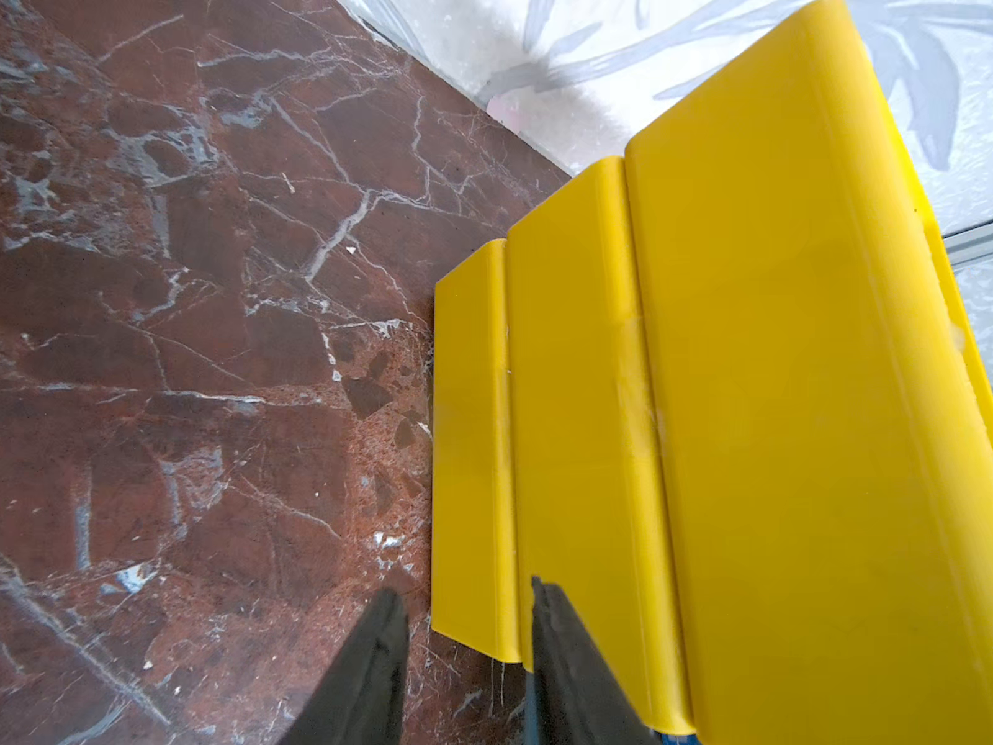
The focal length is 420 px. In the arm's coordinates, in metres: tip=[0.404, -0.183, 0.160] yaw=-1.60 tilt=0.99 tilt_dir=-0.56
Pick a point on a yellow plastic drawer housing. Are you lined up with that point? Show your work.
Yellow plastic drawer housing: at (473, 565)
Going straight down, the gripper lands at: (286, 564)
Offset right in the image ≈ 0.077 m
Offset up in the image ≈ -0.001 m
Image right, in the arm's axes = (cos(yaw), sin(yaw)) = (cos(-1.60), sin(-1.60)) = (-0.029, -1.000)
Image up, in the arm's axes = (-sin(yaw), cos(yaw)) = (1.000, -0.029)
Move = offset right × image right + offset up × image up = 0.077 × (-0.029, -1.000) + (-0.001) × (1.000, -0.029) = (-0.003, -0.077) m
Goal = tip + move = (0.404, -0.183) + (-0.003, -0.077) = (0.401, -0.260) m
Distance to move = √((-0.003)² + (-0.077)²) = 0.077 m
Lined up (within 0.02 m)? 0.077 ≥ 0.02, so no
